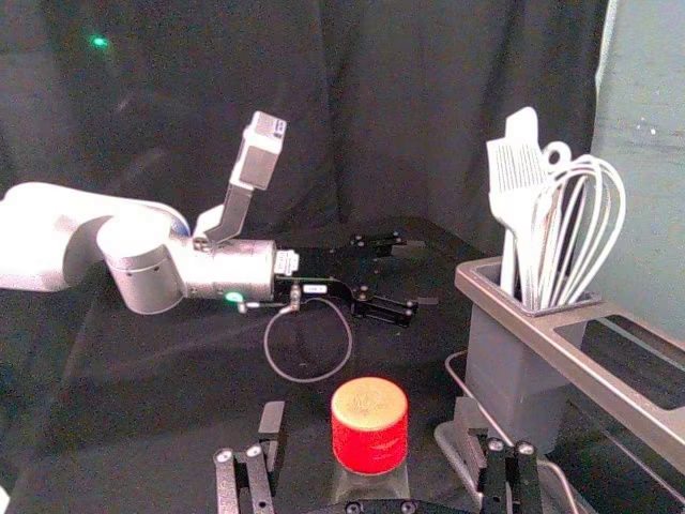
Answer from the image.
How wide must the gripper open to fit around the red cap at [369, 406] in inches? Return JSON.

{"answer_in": 1.1}

